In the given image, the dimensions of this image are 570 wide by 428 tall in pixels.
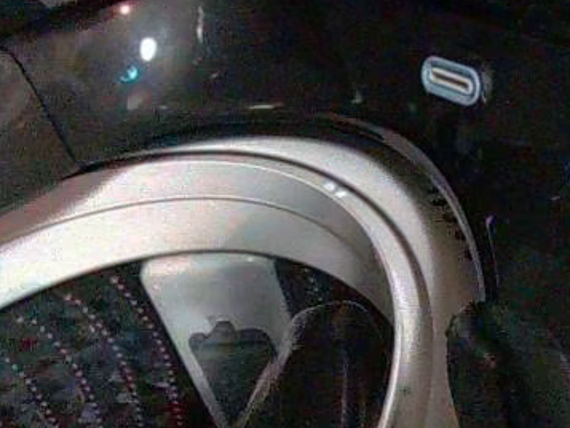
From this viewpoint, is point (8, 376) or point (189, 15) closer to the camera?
point (189, 15)

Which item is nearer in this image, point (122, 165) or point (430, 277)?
point (430, 277)

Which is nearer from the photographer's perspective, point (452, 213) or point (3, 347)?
point (452, 213)

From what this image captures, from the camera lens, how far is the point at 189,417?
25.03 inches

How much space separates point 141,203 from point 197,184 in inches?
1.82

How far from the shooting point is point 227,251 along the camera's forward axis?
0.534m

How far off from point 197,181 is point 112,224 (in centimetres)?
7.6

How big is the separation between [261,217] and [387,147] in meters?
0.114

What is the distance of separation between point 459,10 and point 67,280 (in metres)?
0.374

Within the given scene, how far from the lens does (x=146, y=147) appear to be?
0.424 m

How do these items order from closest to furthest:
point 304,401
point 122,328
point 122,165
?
point 304,401 → point 122,165 → point 122,328

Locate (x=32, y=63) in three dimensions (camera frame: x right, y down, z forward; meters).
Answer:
(-0.127, -0.076, 0.353)

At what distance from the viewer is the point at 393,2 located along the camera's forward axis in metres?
0.302

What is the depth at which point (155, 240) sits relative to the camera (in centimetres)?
48.6

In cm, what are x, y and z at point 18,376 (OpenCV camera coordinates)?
(-21.8, 13.4, 55.2)

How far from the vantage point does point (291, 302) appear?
0.540m

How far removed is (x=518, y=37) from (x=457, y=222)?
0.351 ft

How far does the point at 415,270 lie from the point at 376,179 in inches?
2.69

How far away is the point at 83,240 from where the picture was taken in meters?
0.473

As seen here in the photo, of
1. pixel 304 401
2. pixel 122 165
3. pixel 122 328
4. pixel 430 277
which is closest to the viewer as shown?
pixel 304 401

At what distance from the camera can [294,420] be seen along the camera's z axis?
71 mm

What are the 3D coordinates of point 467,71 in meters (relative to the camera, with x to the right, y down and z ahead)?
(0.077, -0.060, 0.271)

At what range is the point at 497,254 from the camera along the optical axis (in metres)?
0.277
